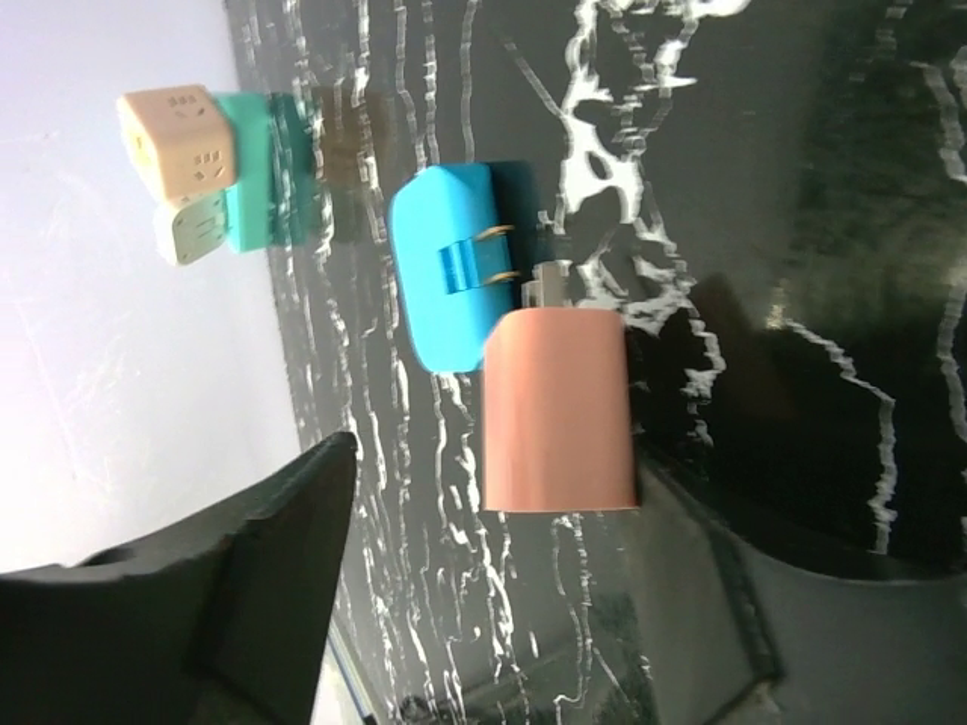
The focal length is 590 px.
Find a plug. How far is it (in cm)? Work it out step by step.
Location: (179, 139)
Edge pixels: (128, 150), (231, 131)
Size in the image = sqrt((231 - 128)^2 + (150 - 131)^2) = 105 px
Real size: about 7.3 cm
Distance from the camera = focal length * real size / size in the image = 590 * 7.3 / 105 = 41.0 cm
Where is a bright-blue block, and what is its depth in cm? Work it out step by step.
Location: (444, 207)
Edge pixels: (436, 167), (471, 371)
Size in the image = sqrt((471 - 436)^2 + (371 - 167)^2) = 207 px
Real size: about 6.3 cm
Distance from the camera = focal length * real size / size in the image = 590 * 6.3 / 207 = 18.0 cm
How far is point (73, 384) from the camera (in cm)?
56.5
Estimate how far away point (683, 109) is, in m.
0.114
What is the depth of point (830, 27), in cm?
8.7
